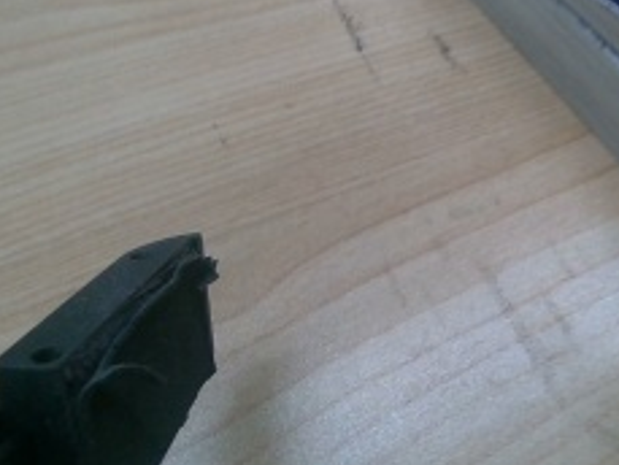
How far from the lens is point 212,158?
14.9 centimetres

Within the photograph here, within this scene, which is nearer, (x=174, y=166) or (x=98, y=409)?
(x=98, y=409)

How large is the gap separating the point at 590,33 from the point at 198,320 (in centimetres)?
10.4

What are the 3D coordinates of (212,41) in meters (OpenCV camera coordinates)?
(-0.026, -0.053, 0.169)

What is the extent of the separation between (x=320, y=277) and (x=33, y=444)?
70 millimetres

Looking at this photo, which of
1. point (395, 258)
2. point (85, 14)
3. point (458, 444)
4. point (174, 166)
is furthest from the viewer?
point (85, 14)

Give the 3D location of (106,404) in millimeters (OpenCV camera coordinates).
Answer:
(-22, 19, 70)

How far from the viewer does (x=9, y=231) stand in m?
0.146

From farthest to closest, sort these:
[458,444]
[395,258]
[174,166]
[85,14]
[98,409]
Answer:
[85,14]
[174,166]
[395,258]
[458,444]
[98,409]

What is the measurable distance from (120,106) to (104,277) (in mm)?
90

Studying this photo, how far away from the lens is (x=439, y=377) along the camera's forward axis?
0.114 m

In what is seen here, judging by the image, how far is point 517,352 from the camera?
11.4cm

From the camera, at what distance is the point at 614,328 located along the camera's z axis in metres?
0.113

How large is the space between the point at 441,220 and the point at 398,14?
6.9 cm

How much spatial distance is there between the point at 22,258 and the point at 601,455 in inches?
5.06

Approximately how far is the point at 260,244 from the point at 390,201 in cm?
3.1

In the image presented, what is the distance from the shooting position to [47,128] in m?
0.160

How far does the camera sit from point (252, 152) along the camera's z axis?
148 millimetres

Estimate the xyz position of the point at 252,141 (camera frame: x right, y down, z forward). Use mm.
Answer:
(-13, -23, 149)

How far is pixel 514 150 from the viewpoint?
138 millimetres

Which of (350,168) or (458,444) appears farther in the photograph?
(350,168)

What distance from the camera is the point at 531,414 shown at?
0.108 m

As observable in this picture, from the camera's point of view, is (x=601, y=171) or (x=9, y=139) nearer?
(x=601, y=171)
